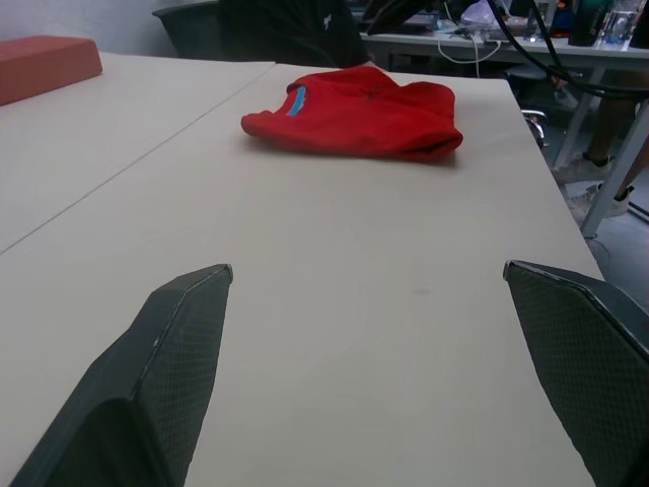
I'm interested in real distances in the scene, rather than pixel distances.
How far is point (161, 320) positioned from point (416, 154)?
0.35 meters

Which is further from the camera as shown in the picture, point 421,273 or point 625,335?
point 421,273

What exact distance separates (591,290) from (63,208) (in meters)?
0.34

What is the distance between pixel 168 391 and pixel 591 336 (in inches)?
2.84

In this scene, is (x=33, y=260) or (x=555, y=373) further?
(x=33, y=260)

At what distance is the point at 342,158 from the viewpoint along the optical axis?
15.18 inches

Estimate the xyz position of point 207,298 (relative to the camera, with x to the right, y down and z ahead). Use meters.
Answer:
(-0.024, 0.012, 0.084)

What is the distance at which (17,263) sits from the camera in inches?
9.77

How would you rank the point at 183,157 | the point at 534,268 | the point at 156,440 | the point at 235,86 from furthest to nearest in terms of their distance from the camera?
1. the point at 235,86
2. the point at 183,157
3. the point at 534,268
4. the point at 156,440

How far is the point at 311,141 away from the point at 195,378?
346mm

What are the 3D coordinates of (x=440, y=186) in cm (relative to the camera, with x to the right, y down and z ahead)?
(10.1, -4.8, 34.4)

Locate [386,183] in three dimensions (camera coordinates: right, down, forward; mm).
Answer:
(55, -51, 347)

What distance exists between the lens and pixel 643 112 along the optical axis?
1.00 metres

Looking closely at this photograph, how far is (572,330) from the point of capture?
0.243 feet

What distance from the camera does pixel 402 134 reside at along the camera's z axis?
39.9 cm

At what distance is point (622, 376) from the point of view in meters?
0.06

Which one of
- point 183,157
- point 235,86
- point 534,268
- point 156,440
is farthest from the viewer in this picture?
point 235,86

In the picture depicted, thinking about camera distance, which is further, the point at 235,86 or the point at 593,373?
the point at 235,86

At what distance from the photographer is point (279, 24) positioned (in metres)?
0.95

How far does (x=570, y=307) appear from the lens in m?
0.07

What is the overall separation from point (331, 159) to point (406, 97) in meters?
0.20

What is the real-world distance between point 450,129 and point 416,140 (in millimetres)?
35

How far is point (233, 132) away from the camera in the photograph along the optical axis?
17.32 inches
